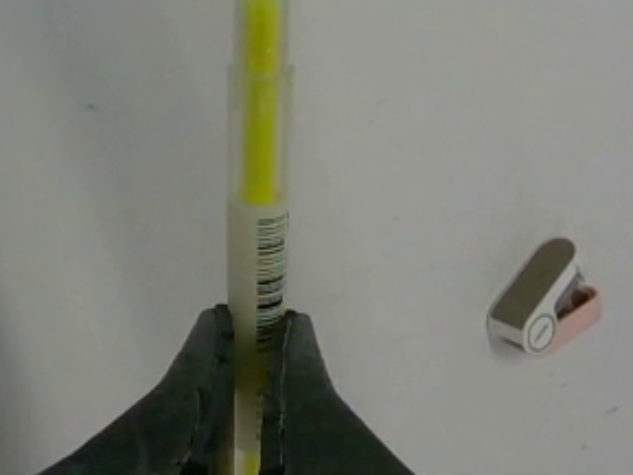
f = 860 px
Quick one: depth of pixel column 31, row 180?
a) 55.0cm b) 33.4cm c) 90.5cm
b
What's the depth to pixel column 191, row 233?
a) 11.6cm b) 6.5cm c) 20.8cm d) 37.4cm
d
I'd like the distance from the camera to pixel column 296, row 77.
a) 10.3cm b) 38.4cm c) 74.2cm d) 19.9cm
b
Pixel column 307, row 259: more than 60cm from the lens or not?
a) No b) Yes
a
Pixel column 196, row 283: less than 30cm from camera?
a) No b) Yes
a
